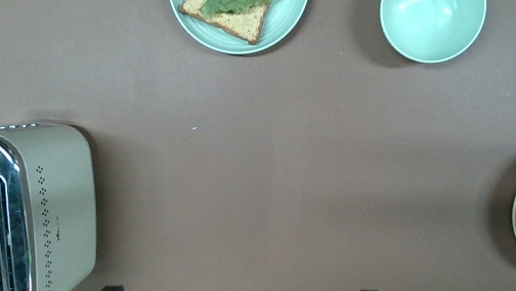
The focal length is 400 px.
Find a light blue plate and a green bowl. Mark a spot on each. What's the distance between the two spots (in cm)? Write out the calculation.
Light blue plate: pixel (288, 7), depth ≈ 56.0 cm
Green bowl: pixel (433, 3), depth ≈ 54.5 cm
Gap in the image plane ≈ 20.0 cm
Depth gap = 56.0 − 54.5 = 1.5 cm
Distance = √(gap in the image plane² + depth gap²) = √(20.0² + 1.5²) = 20.1 cm
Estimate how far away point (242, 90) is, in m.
0.590
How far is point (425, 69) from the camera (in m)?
0.571
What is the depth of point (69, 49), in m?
0.595
